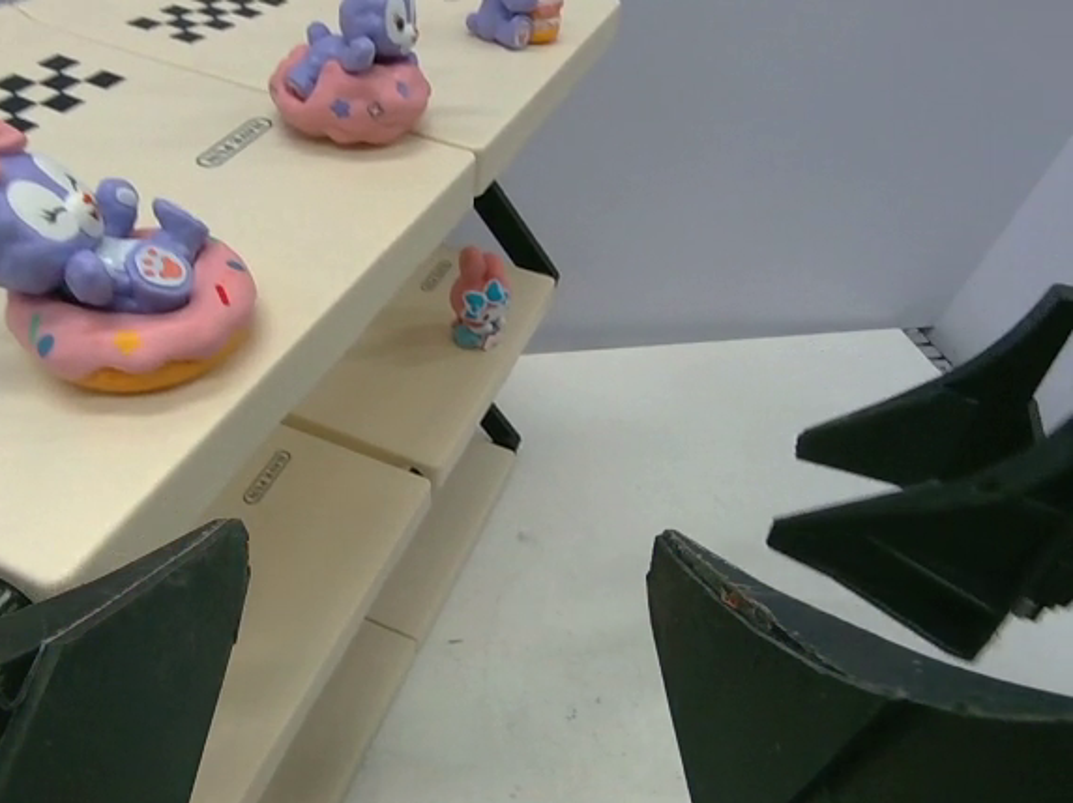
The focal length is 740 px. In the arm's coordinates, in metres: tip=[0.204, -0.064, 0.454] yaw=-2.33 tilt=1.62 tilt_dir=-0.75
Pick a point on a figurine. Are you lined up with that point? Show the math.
Figurine: pixel (480, 294)
Spot straight below the gripper: (442, 562)
Error right in the picture ≈ 0.024 m
Error up in the picture ≈ 0.318 m
Picture right, in the arm's axes = (cos(yaw), sin(yaw)) = (cos(-2.33), sin(-2.33)) = (-0.688, -0.725)
Picture up, in the arm's axes = (-sin(yaw), cos(yaw)) = (0.725, -0.688)
Move = error right · picture right + error up · picture up = 0.024 · (-0.688, -0.725) + 0.318 · (0.725, -0.688) = (0.214, -0.236) m
Target = tip + move = (0.204, -0.064) + (0.214, -0.236) = (0.418, -0.300) m
Length of the move = √(0.214² + (-0.236)²) = 0.319 m
Lined up (within 0.02 m)? 0.319 ≥ 0.02, so no
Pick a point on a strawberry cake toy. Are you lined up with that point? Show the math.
Strawberry cake toy: pixel (351, 85)
Spot straight below the gripper: (442, 562)
Error right in the picture ≈ -0.041 m
Error up in the picture ≈ 0.174 m
Picture right, in the arm's axes = (cos(yaw), sin(yaw)) = (cos(-2.33), sin(-2.33)) = (-0.688, -0.725)
Picture up, in the arm's axes = (-sin(yaw), cos(yaw)) = (0.725, -0.688)
Move = error right · picture right + error up · picture up = -0.041 · (-0.688, -0.725) + 0.174 · (0.725, -0.688) = (0.154, -0.090) m
Target = tip + move = (0.204, -0.064) + (0.154, -0.090) = (0.358, -0.154) m
Length of the move = √(0.154² + (-0.090)²) = 0.178 m
Lined up (within 0.02 m)? 0.178 ≥ 0.02, so no
